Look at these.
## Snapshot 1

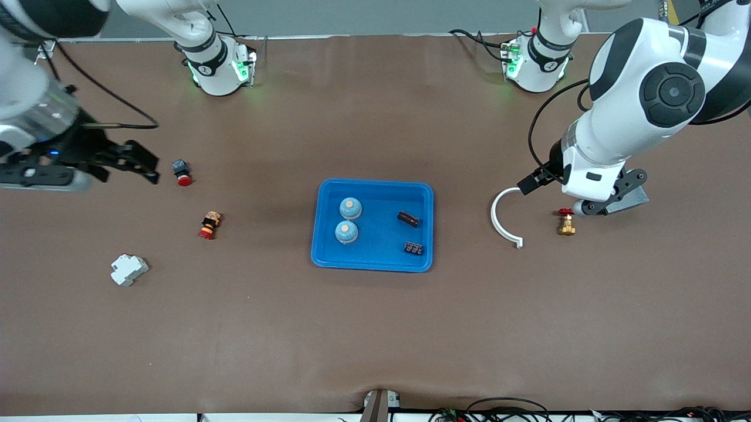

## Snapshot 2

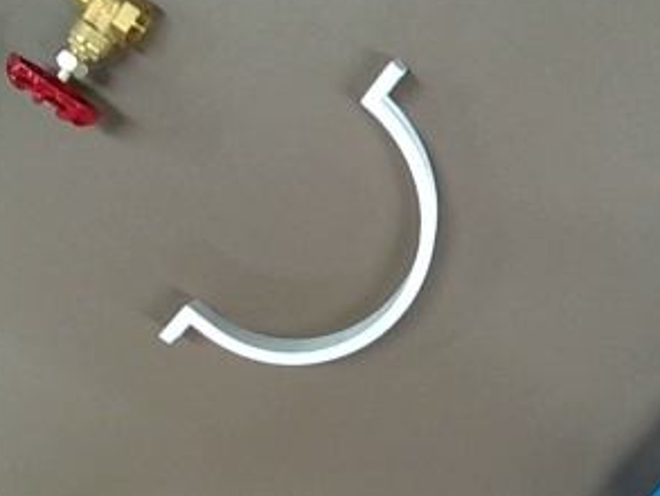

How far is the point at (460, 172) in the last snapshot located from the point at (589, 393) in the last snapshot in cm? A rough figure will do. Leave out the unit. 15
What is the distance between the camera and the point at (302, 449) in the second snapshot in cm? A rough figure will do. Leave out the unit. 52
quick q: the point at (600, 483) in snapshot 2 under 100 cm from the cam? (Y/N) Y.
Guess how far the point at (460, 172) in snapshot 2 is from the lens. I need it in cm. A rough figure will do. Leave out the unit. 47
